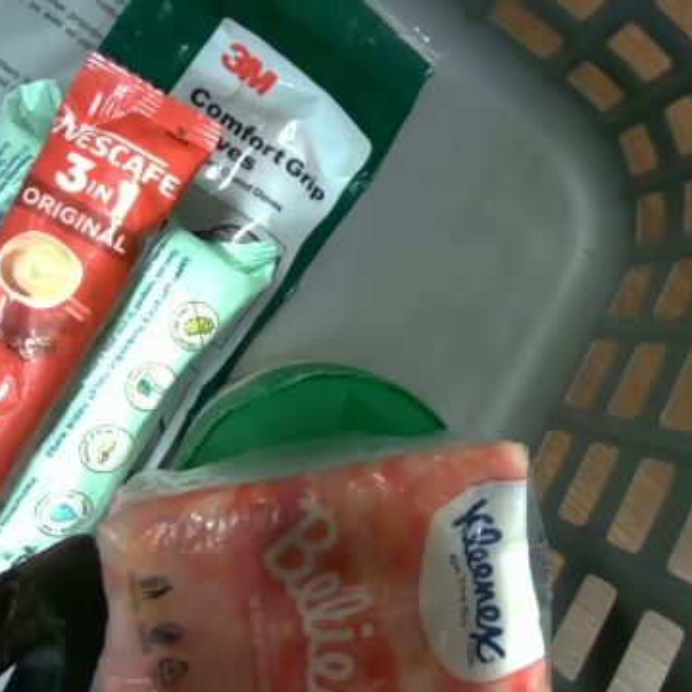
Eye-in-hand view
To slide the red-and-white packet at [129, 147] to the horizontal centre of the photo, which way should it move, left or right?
Right

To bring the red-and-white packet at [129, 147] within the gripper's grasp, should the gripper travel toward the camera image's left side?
Yes

